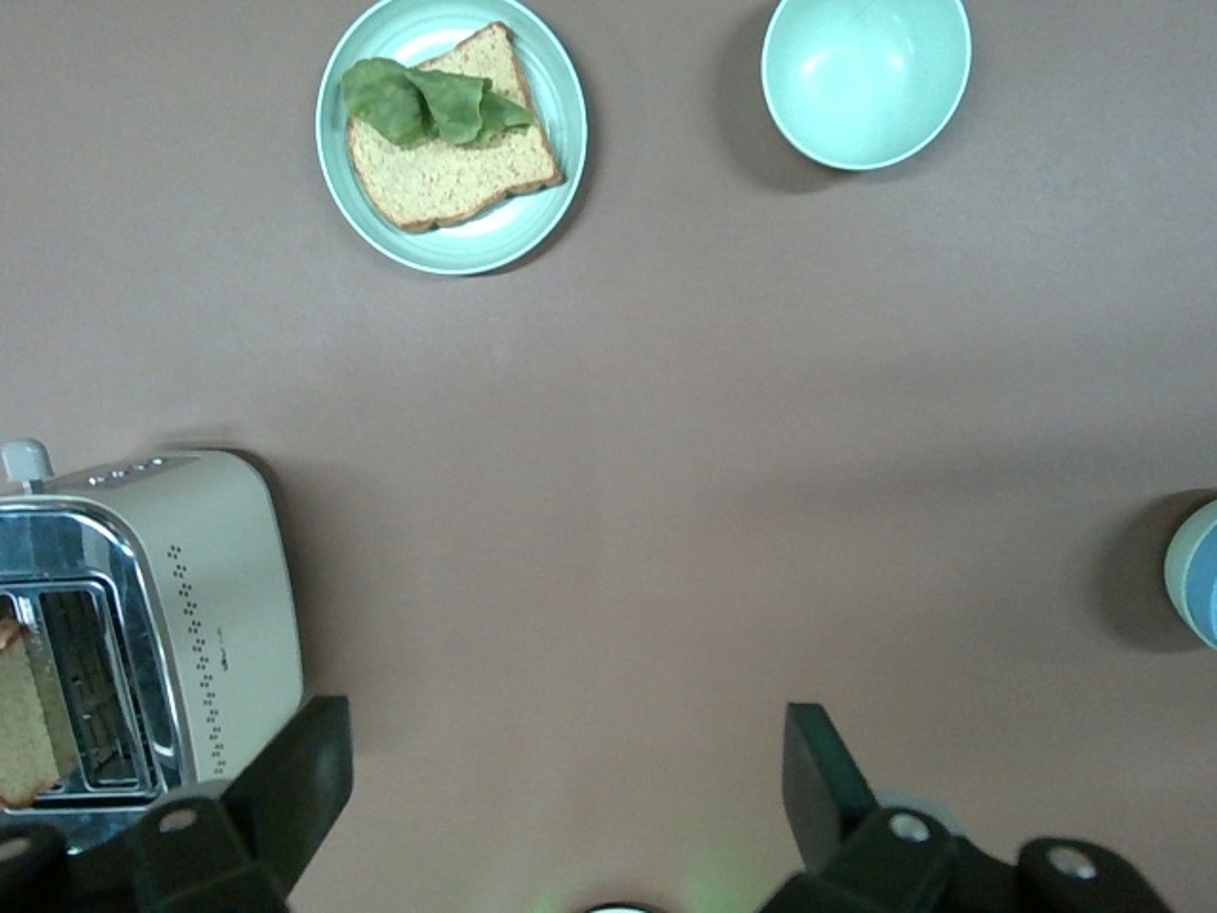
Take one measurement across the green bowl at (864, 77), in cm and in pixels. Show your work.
Real span: about 13.2 cm
Edges: (763, 85), (965, 85)
Apparent span = 965 - 763 = 202 px
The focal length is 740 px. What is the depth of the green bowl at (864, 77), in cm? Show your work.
Distance = focal length * real span / apparent span = 740 * 13.2 / 202 = 48.4 cm
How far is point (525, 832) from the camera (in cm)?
67.8
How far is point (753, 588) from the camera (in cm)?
61.7
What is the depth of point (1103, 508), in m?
0.588
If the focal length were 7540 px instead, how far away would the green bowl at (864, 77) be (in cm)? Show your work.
Distance = focal length * real span / apparent span = 7540 * 13.2 / 202 = 492.7 cm
